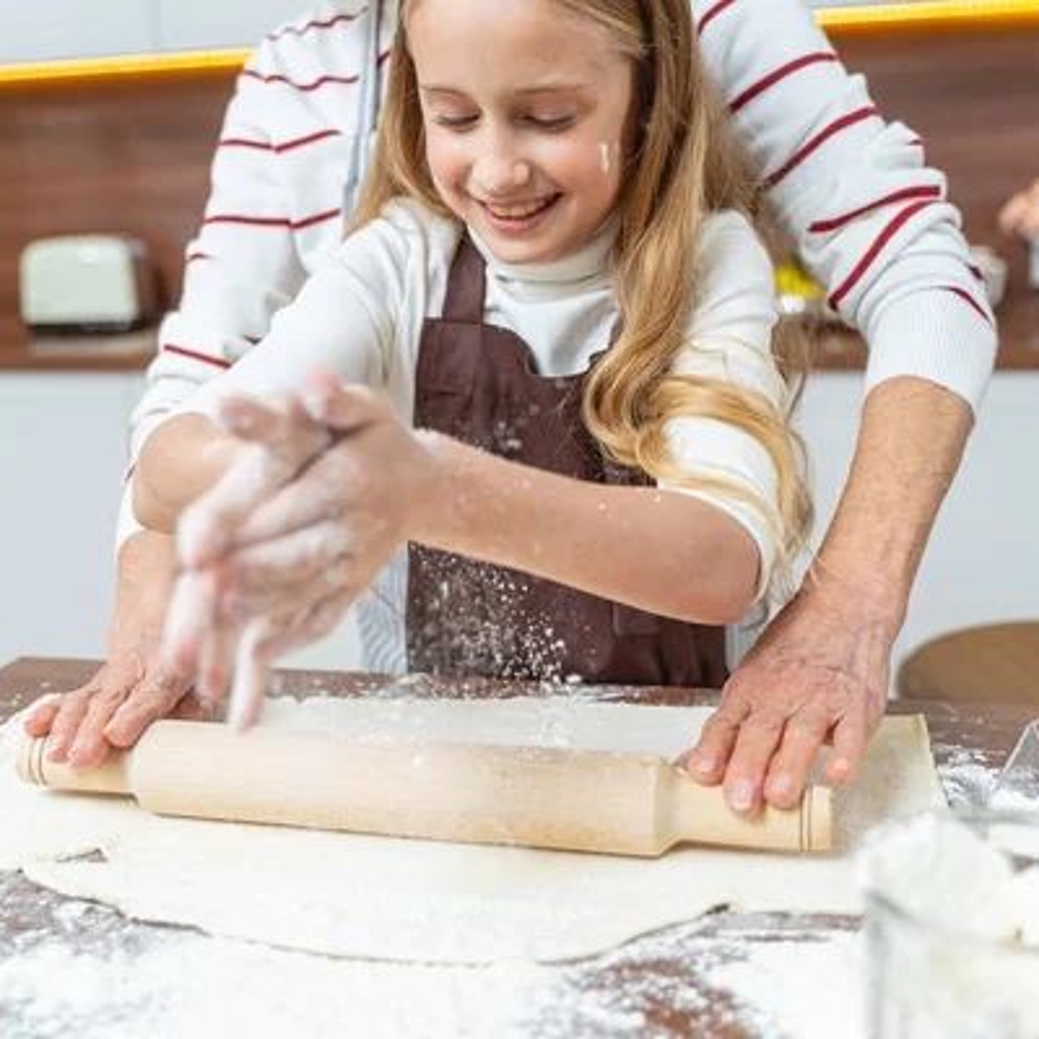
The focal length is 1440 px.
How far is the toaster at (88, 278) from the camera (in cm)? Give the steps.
Edges: (18, 283), (154, 283)
True size ≈ 26.6 cm
Size in the image = 154 - 18 = 136 px
Distance from the camera = focal length * true size / size in the image = 1440 * 26.6 / 136 = 281.6 cm
